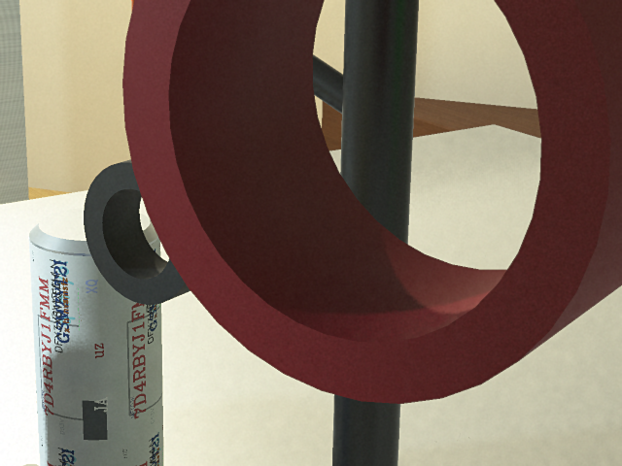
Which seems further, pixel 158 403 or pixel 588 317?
pixel 588 317

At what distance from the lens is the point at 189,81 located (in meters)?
0.254

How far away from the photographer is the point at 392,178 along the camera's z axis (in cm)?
38.5

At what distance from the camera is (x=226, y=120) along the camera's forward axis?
0.871ft

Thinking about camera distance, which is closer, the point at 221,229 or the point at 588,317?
the point at 221,229

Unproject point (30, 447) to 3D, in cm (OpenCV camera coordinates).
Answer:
(-13.5, 10.3, 64.5)

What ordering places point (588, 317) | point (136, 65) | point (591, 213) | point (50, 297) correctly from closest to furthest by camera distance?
point (591, 213) → point (136, 65) → point (50, 297) → point (588, 317)

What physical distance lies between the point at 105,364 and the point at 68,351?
0.016 m

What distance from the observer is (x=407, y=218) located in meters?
0.395

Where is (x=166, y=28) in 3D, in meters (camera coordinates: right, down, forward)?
(-0.027, -0.038, 0.246)

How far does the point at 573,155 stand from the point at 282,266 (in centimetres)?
7.4

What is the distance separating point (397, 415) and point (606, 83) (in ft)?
0.745

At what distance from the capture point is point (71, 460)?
55.1cm

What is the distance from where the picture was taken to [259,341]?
0.252 metres

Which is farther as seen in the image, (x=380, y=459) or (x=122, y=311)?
(x=122, y=311)

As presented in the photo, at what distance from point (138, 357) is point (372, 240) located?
280 mm

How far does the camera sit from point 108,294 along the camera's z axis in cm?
52.9

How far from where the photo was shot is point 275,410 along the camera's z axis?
2.261 feet

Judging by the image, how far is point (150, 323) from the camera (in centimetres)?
54.6

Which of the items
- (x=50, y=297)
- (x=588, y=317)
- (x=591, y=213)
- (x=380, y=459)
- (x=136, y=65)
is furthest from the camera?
(x=588, y=317)

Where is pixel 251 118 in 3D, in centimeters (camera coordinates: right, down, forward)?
(-1.2, -2.3, 27.2)
